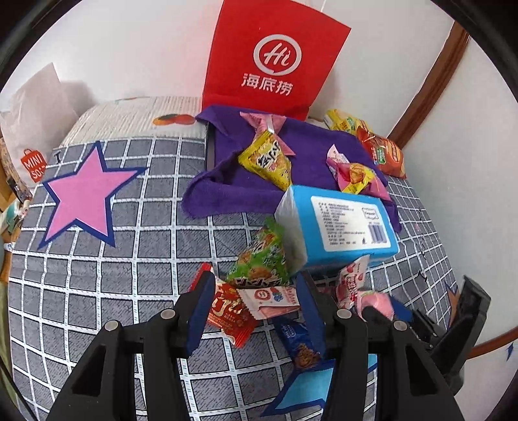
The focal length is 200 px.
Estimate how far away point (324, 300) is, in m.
0.08
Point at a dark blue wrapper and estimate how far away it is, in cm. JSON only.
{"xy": [298, 340], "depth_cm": 16.7}
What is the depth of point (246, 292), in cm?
16.8
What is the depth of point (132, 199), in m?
0.21
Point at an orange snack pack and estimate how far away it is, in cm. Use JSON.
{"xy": [385, 152], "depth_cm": 40.0}
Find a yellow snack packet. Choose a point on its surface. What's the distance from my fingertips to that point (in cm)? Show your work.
Where the fingertips would meet: at (255, 277), depth ~ 13.1 cm
Yellow snack packet: at (267, 160), depth ~ 25.0 cm
Ahead = object depth - fingertip depth = 25.0 - 13.1 = 11.9 cm
Right of the fingertips ~ 1.6 cm
Down from the fingertips ~ -11.9 cm
Total distance = sqrt(ahead**2 + right**2 + down**2) = sqrt(11.9**2 + 1.6**2 + (-11.9)**2) = 16.9 cm
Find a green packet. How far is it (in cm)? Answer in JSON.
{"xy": [259, 256], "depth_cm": 17.3}
